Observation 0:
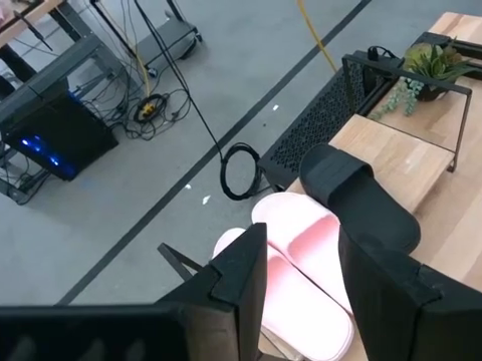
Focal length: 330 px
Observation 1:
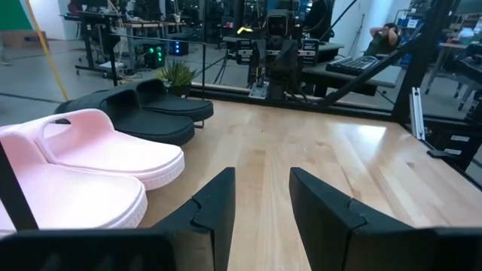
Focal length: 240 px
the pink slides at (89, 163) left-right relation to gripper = left
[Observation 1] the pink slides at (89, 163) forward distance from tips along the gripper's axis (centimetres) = 13.6
